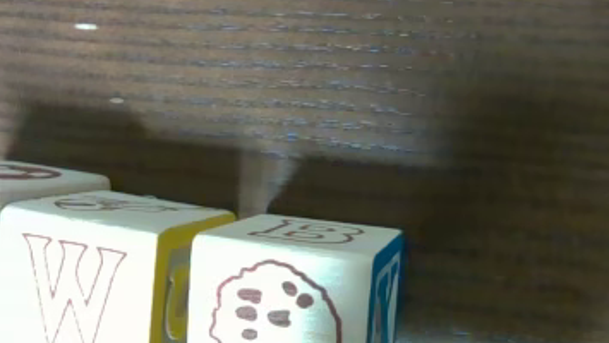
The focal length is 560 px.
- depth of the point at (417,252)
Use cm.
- Around 11.0 centimeters.
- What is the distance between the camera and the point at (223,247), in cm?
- Close to 9.0 centimeters.
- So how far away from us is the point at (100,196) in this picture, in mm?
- That's 120 millimeters.
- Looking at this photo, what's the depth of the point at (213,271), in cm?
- 9.1 centimeters or so.
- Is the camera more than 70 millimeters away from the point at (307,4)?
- Yes.
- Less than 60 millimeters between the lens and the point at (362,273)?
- No.
